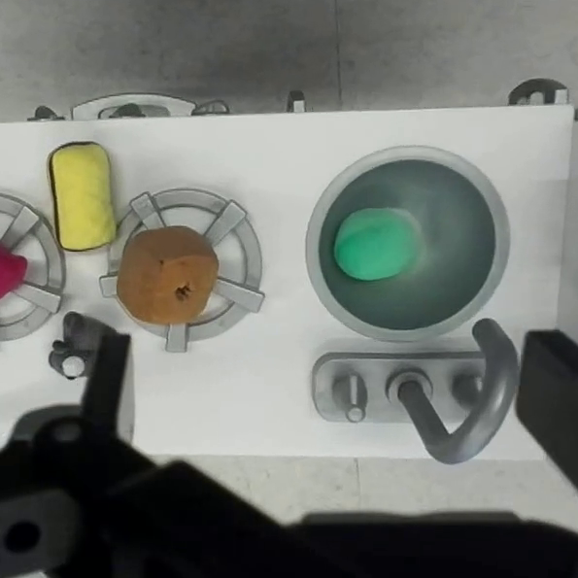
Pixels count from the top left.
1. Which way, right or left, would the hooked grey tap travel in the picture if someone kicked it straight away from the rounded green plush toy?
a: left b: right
b
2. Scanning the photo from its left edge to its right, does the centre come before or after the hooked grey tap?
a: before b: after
a
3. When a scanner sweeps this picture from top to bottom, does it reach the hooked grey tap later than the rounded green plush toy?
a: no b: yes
b
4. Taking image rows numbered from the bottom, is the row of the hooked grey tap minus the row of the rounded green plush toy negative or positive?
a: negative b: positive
a
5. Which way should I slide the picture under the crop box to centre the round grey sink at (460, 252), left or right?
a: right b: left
b
